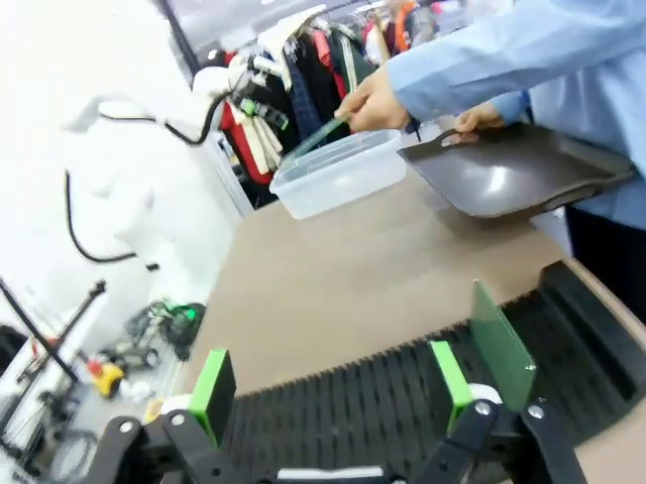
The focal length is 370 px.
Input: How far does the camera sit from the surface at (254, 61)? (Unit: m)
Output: About 0.824 meters from the camera.
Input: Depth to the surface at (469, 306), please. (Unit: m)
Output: The depth is 0.414 meters.
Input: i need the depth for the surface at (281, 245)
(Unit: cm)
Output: The surface at (281, 245) sits about 80.0 centimeters away.
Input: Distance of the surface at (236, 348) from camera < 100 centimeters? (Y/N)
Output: Y
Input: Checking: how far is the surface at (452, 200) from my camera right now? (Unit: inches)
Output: It's 19.8 inches away.
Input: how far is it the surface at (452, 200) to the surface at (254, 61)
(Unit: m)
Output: Just about 0.628 meters.
